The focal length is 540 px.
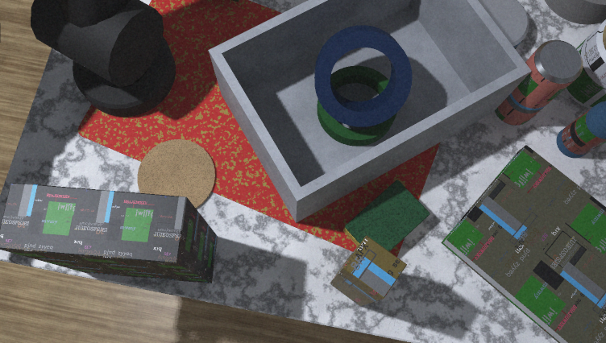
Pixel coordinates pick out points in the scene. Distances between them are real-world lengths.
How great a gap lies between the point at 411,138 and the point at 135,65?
324 mm

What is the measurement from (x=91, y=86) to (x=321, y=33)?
0.301 meters

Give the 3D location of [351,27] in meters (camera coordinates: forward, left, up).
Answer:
(0.645, -0.058, 0.170)

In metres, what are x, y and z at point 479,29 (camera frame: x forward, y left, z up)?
(0.637, -0.206, 0.166)

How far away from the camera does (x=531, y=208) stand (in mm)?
663

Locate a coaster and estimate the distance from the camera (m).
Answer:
[177, 171], 0.686 m

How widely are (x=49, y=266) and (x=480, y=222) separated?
526 mm

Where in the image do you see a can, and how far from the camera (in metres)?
[541,81], 0.605 metres

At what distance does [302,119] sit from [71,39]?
0.291 metres

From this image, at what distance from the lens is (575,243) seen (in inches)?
25.66

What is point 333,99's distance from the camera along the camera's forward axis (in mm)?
641

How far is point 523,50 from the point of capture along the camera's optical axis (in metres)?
0.751

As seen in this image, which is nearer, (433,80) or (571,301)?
(571,301)

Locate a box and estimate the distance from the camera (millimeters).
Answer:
(109, 232), 458 millimeters

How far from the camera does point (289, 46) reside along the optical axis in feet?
2.225

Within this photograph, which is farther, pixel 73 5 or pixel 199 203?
pixel 199 203

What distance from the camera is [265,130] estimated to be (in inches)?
22.88

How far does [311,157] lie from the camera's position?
69.7cm

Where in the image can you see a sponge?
(388, 217)

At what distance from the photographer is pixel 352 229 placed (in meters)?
0.645
